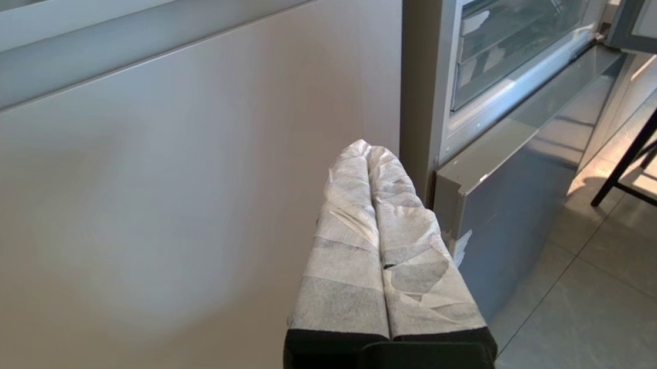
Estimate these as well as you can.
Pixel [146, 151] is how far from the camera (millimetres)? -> It's roughly 286 millimetres from the lens.
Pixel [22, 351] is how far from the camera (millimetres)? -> It's roughly 298 millimetres from the lens.
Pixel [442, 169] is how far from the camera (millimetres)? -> It's roughly 558 millimetres from the lens.
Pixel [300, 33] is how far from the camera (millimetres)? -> It's roughly 324 millimetres from the lens.
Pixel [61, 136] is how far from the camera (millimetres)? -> It's roughly 244 millimetres from the lens.
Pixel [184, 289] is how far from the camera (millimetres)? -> It's roughly 380 millimetres from the lens.
